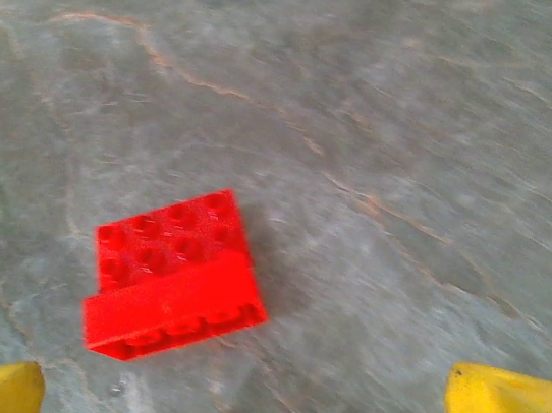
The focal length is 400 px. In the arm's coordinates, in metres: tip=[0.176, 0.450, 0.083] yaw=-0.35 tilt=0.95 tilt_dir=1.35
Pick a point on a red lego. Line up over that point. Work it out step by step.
Red lego: pixel (176, 281)
Spot straight below the gripper: (275, 404)
Error right in the picture ≈ -0.031 m
Error up in the picture ≈ 0.040 m
Picture right, in the arm's axes = (cos(yaw), sin(yaw)) = (cos(-0.35), sin(-0.35)) = (0.939, -0.343)
Picture up, in the arm's axes = (-sin(yaw), cos(yaw)) = (0.343, 0.939)
Move = error right × picture right + error up × picture up = -0.031 × (0.939, -0.343) + 0.040 × (0.343, 0.939) = (-0.015, 0.048) m
New position = tip + move = (0.176, 0.450) + (-0.015, 0.048) = (0.161, 0.498) m
Distance to move = √((-0.015)² + 0.048²) = 0.050 m
Lined up already (within 0.02 m)? 0.050 ≥ 0.02, so no
